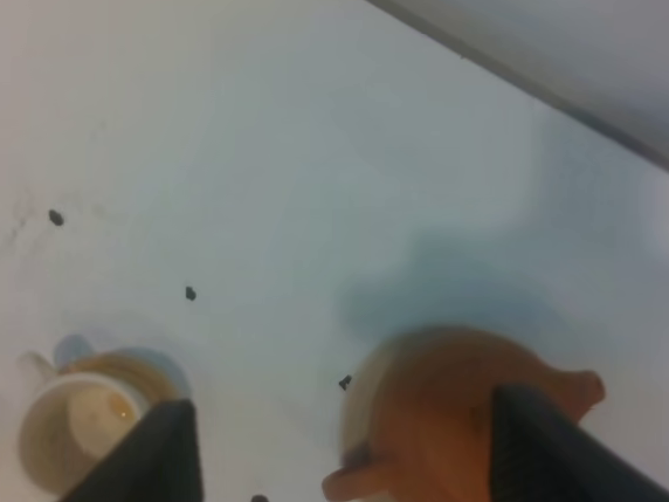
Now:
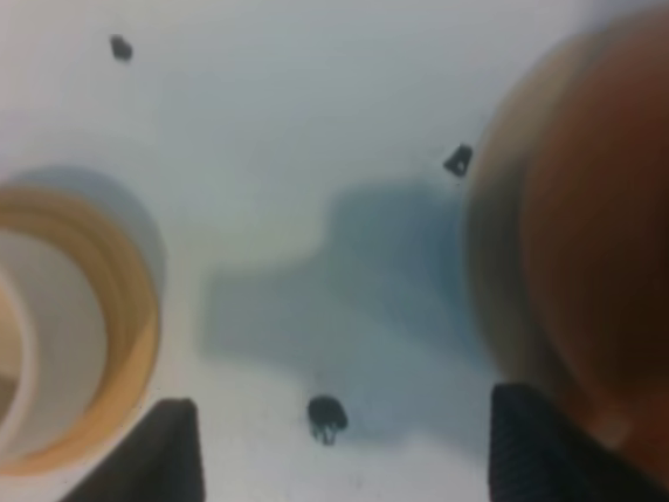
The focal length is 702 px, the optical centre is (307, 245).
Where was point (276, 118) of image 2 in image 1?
[262, 346]
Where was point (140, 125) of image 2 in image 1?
[192, 336]
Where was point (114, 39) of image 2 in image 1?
[187, 288]
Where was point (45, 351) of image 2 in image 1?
hidden
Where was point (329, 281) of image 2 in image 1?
[273, 434]
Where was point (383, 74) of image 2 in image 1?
[317, 335]
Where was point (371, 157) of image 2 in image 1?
[305, 374]
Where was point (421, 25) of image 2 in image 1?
[339, 316]
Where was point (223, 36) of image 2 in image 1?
[243, 300]
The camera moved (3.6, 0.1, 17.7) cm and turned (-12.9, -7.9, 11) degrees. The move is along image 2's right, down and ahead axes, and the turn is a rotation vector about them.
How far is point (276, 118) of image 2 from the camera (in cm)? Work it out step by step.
Match in image 1: (262, 346)
Lens distortion: small
With the camera's turn undone = (262, 346) rotated by (12.9, 7.9, -11) degrees = (364, 185)
Shift in x = 364 − 276 = 88 px
Pixels from centre = 364 − 307 = 57 px
Depth = (focal length × move right − pixels from centre × move ahead) / shift = (702 × 3.6 − 57 × 17.7) / 88 = (2527.2 − 1008.9) / 88 = 1518.3 / 88 = 17.3 cm
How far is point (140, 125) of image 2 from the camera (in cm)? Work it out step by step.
Match in image 1: (192, 336)
Lens distortion: small
With the camera's turn undone = (192, 336) rotated by (12.9, 7.9, -11) degrees = (294, 189)
Shift in x = 294 − 140 = 154 px
Pixels from centre = 294 − 307 = -13 px
Depth = (focal length × move right − pixels from centre × move ahead) / shift = (702 × 3.6 − (-13) × 17.7) / 154 = (2527.2 − (-230.1)) / 154 = 2757.3 / 154 = 17.9 cm
